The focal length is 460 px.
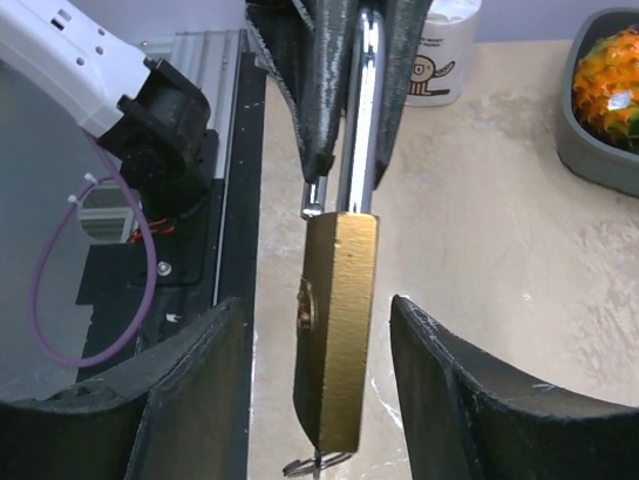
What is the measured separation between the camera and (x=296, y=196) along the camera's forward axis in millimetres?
493

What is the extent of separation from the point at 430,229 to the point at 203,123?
24.0 centimetres

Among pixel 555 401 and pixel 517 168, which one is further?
pixel 517 168

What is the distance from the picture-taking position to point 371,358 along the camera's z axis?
39.6 centimetres

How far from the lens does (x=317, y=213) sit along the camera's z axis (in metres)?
0.117

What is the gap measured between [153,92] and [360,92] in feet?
1.023

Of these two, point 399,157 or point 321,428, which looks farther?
point 399,157

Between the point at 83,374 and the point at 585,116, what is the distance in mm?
555

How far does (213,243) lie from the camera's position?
0.461 metres

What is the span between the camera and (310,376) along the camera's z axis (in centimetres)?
9.9

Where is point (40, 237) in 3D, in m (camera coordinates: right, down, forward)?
(-0.285, -0.002, 0.468)

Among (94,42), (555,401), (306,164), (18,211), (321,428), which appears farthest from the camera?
(18,211)

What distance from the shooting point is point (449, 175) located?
503mm

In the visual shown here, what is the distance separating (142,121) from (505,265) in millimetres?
346

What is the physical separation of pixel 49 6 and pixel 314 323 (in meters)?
0.340

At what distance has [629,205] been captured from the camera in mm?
473

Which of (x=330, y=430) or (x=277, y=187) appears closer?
(x=330, y=430)

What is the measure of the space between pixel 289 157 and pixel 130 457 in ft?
1.571

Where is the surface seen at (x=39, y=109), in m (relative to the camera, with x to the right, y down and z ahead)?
(-0.348, -0.161, 0.571)

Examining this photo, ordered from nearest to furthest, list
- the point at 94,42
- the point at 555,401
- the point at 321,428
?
the point at 555,401 → the point at 321,428 → the point at 94,42

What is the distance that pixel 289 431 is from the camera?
0.367 metres

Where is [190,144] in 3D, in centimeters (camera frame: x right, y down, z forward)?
(-10.7, -7.9, 38.5)

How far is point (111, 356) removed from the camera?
0.379m
